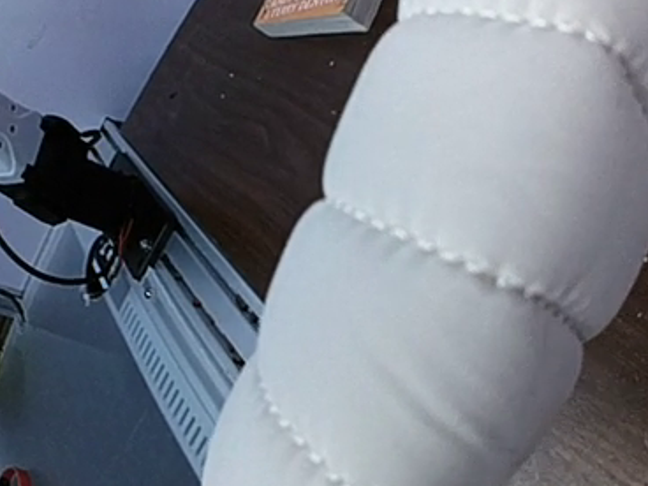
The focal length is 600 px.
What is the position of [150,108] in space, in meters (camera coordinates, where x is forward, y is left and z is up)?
(0.660, 0.201, 0.155)

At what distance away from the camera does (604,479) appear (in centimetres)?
21.8

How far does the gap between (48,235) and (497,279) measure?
784mm

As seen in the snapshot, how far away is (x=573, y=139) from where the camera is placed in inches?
2.99

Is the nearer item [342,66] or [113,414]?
[342,66]

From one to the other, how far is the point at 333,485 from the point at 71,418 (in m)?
0.571

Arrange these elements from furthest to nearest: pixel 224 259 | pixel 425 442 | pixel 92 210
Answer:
pixel 92 210
pixel 224 259
pixel 425 442

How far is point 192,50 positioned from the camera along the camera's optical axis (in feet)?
2.082

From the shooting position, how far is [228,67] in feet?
1.834

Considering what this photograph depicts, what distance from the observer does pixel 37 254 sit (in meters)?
0.757

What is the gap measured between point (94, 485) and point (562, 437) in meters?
0.428

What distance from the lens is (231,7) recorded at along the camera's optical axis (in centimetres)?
60.2

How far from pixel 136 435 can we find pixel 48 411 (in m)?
0.214

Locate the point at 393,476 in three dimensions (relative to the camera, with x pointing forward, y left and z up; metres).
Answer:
(0.074, -0.009, -0.031)

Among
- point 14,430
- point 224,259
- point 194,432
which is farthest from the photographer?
point 14,430

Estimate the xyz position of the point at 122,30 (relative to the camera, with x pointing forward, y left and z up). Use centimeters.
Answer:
(70.6, 26.0, 27.2)

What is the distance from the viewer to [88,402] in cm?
53.9

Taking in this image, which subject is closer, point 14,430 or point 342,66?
point 342,66

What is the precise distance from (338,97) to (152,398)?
10.98 inches

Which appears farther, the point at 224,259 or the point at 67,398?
the point at 67,398

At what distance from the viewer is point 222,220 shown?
477 millimetres

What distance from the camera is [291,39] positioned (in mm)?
495
